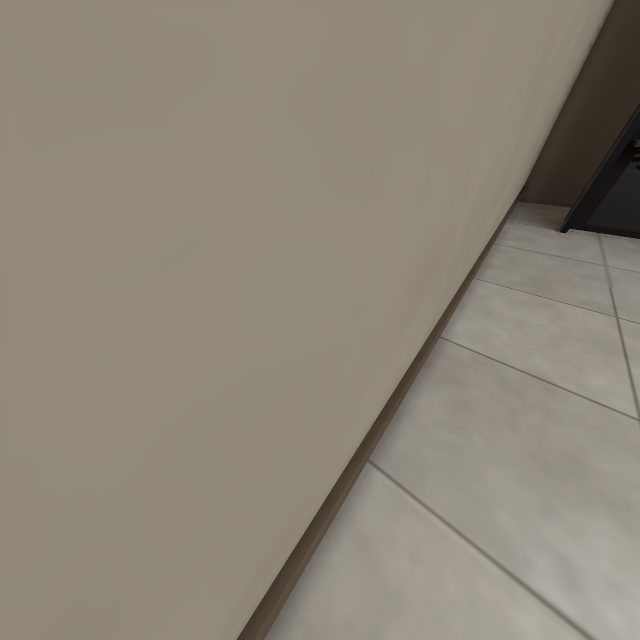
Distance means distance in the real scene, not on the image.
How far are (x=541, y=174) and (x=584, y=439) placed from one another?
9.147 feet

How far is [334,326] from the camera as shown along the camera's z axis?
162mm

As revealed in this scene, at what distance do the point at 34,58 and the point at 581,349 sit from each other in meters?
1.381

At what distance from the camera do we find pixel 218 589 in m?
0.190

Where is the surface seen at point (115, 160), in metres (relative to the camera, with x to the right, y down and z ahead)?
(-0.043, -0.034, 0.047)

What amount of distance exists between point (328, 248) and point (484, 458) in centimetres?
78.6

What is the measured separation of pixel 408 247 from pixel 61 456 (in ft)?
0.815

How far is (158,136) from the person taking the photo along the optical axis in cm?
5.1

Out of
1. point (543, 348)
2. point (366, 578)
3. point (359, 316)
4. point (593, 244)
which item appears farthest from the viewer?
point (593, 244)

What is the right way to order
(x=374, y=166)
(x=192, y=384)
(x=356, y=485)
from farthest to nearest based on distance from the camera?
(x=356, y=485)
(x=374, y=166)
(x=192, y=384)

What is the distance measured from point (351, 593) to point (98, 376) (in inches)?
26.17

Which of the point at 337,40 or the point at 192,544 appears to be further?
the point at 192,544

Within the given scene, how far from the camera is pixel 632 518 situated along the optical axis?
1.686 feet

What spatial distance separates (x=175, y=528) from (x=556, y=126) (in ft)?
11.326

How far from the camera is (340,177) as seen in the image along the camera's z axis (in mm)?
104

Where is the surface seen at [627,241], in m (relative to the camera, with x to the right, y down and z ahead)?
(2.193, -0.560, 1.601)

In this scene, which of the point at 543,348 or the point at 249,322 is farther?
the point at 543,348

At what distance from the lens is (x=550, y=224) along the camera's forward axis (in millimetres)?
1897

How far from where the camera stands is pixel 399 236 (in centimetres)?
19.0

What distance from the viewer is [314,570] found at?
0.470 m

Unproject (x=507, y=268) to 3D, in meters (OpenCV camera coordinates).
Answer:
(1.148, -0.315, 1.374)

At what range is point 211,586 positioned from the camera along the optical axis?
0.578 ft

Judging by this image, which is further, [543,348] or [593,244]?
[593,244]
